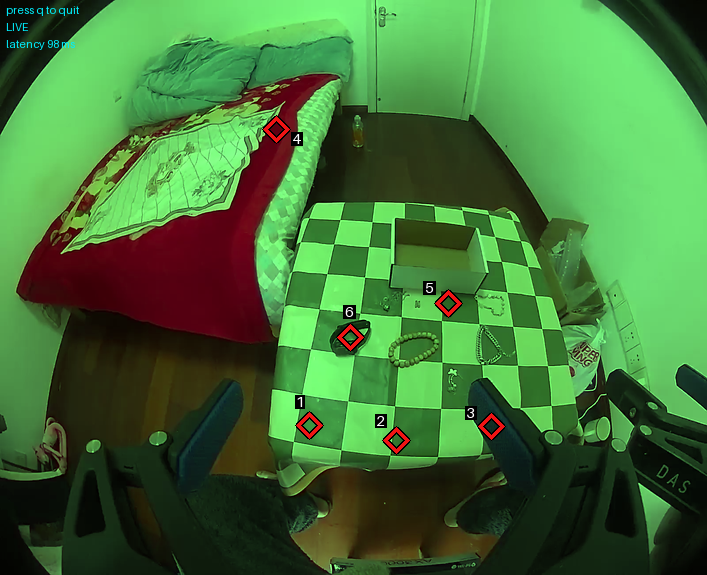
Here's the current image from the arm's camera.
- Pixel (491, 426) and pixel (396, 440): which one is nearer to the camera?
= pixel (491, 426)
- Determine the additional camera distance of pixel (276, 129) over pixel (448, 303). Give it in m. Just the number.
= 0.316
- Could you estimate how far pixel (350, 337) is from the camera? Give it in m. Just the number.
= 0.468
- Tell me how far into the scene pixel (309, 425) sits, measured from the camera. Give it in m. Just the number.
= 0.392
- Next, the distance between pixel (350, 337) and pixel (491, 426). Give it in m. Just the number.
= 0.387
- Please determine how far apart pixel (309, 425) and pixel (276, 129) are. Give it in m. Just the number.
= 0.944
